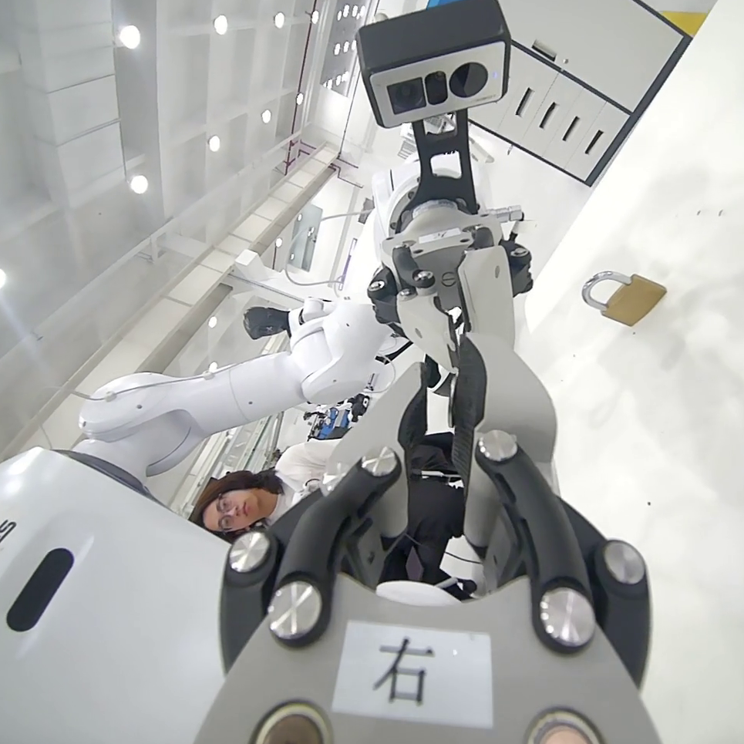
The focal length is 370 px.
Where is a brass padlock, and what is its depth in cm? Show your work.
Pixel: (629, 301)
Endpoints: (611, 319), (630, 276)
Apparent size = sqrt((630 - 611)^2 + (319 - 276)^2) = 47 px
Physical size: about 4.0 cm
Distance = focal length * physical size / apparent size = 370 * 4.0 / 47 = 31.5 cm
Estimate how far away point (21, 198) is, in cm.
268.5
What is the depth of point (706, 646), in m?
0.177
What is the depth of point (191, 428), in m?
0.521
